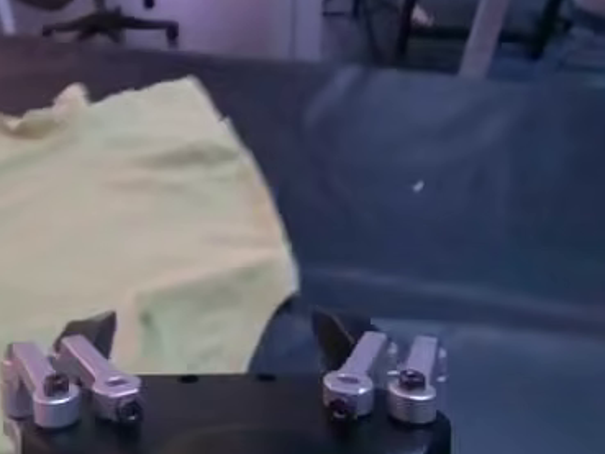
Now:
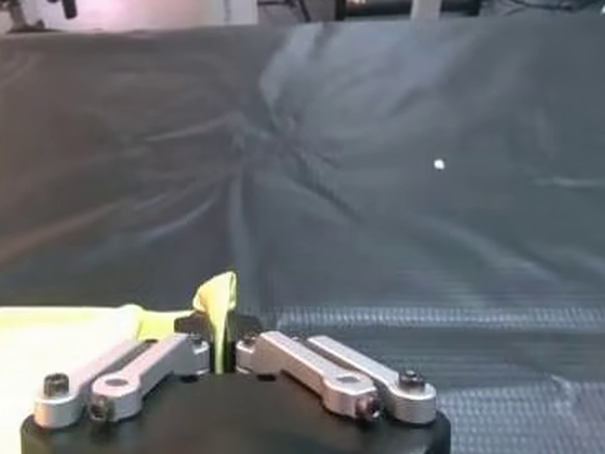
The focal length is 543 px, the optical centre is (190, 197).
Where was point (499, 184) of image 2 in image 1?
[454, 207]
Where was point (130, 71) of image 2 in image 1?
[209, 89]
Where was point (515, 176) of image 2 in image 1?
[467, 203]
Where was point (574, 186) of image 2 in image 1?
[505, 215]
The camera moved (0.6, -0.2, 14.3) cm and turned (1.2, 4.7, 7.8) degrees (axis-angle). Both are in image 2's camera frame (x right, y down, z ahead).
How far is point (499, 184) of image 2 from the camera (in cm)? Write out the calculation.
In image 1: (454, 207)
Lens distortion: small
Without the rotation = (454, 207) rotated by (-1.2, -4.7, -7.8) degrees = (401, 186)
Parallax in x = 401 - 499 = -98 px
Pixels from centre = 401 - 190 = 211 px
Depth = (focal length * move right - pixels from centre * move ahead) / parallax = (543 * 0.6 - 211 * 14.3) / (-98) = (325.8 - 3017.3) / (-98) = -2691.5 / (-98) = 27.5 cm
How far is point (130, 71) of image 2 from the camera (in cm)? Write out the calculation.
In image 1: (209, 89)
Lens distortion: small
Without the rotation = (209, 89) rotated by (-1.2, -4.7, -7.8) degrees = (151, 102)
Parallax in y = 102 - 71 = 31 px
Pixels from centre = 102 - 197 = -95 px
Depth = (focal length * move down - pixels from centre * move ahead) / parallax = (543 * (-0.2) - (-95) * 14.3) / 31 = (-108.6 - (-1358.5)) / 31 = 1249.9 / 31 = 40.3 cm
